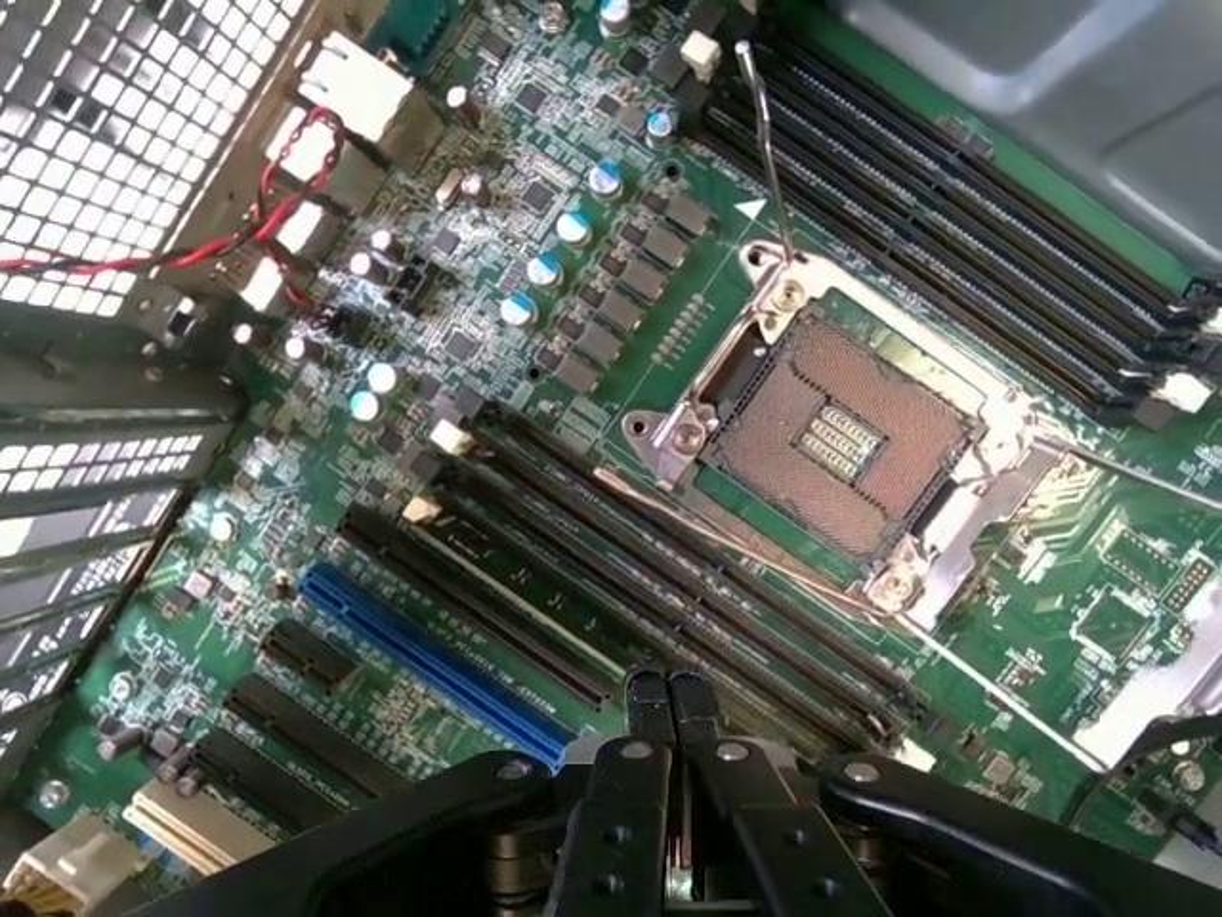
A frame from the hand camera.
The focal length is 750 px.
What gripper opening do I need for the chip socket?
58 mm
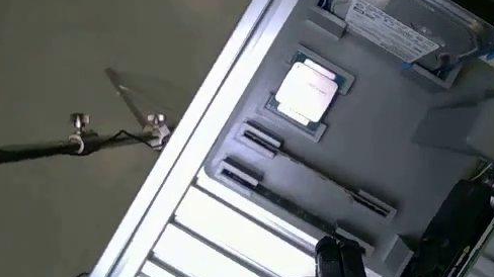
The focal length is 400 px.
What gripper opening do I need for the square silver processor chip at pixel (306,94)?
42 mm
